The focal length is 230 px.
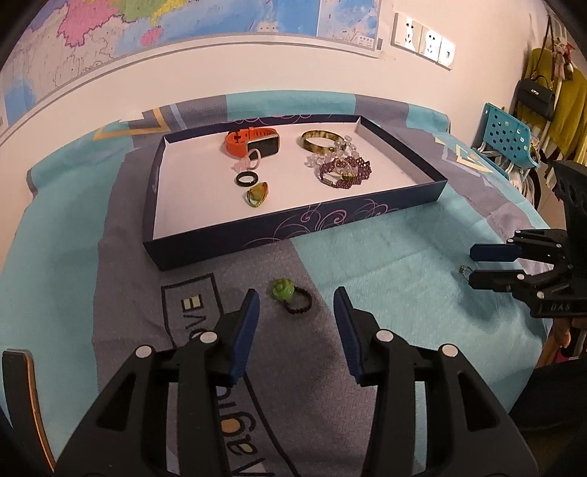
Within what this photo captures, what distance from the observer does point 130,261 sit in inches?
5.59

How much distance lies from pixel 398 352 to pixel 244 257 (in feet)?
0.397

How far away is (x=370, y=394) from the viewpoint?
101 millimetres

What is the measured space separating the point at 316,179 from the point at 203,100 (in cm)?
24.3

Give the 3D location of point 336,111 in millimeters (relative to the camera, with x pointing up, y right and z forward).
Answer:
(246, 80, 389)

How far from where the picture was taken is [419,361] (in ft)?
0.205

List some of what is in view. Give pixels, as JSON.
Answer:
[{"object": "green-flowered ring", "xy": [290, 295]}]

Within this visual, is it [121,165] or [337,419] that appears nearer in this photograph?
[337,419]

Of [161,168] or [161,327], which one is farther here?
[161,168]

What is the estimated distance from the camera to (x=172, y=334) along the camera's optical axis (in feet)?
0.373

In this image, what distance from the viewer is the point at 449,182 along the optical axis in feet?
0.890

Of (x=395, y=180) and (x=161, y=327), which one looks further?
(x=395, y=180)

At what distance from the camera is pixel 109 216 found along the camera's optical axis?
170 millimetres

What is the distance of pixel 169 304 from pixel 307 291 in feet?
0.306

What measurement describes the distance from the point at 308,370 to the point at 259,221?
0.318 feet

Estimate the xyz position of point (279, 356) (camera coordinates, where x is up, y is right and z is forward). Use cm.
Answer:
(-6.8, -0.9, 11.6)

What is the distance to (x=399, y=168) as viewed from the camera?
270 millimetres

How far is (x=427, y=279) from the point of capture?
0.159 m
